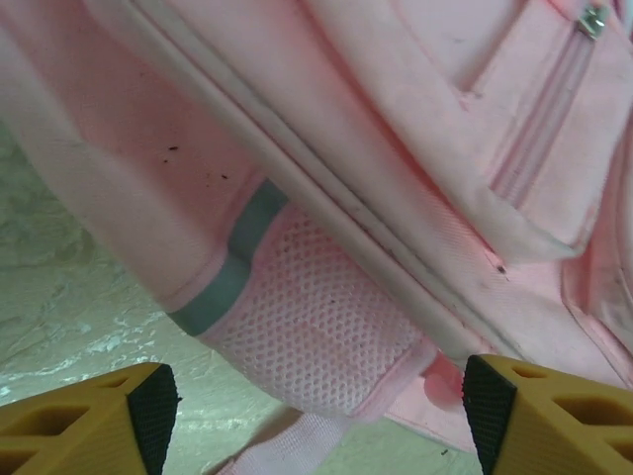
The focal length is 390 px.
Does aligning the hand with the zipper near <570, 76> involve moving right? yes
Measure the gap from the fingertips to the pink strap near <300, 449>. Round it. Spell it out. eleven centimetres
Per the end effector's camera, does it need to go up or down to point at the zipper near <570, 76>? up
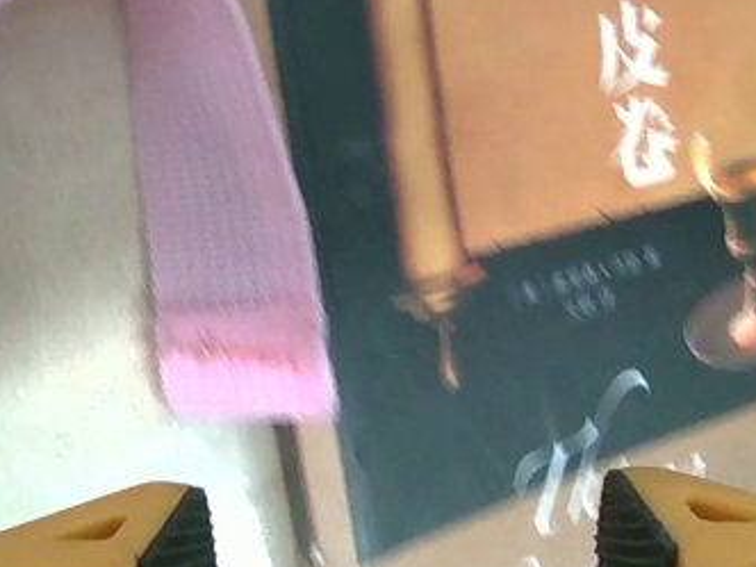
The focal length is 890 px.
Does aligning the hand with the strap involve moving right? no
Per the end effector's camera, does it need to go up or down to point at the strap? up
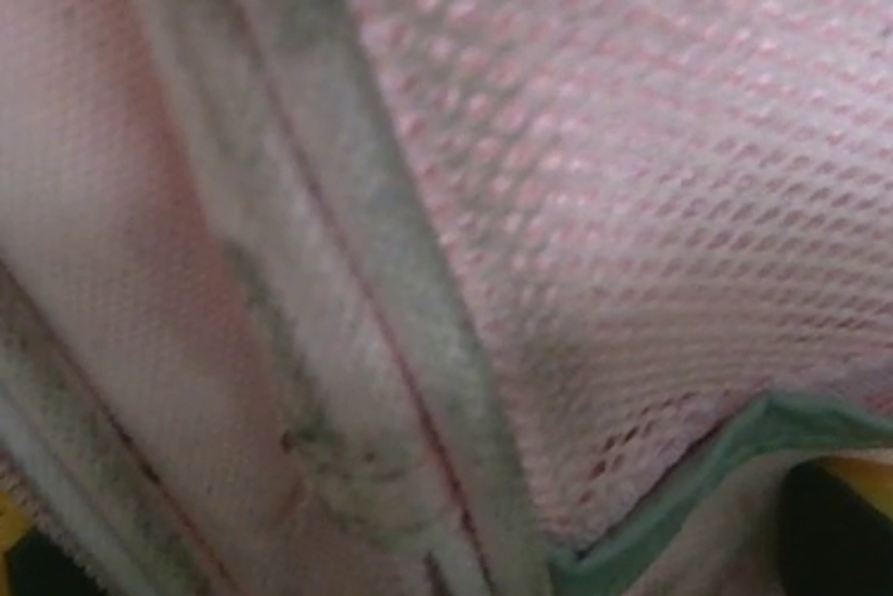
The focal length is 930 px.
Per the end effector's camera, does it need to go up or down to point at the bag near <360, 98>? up
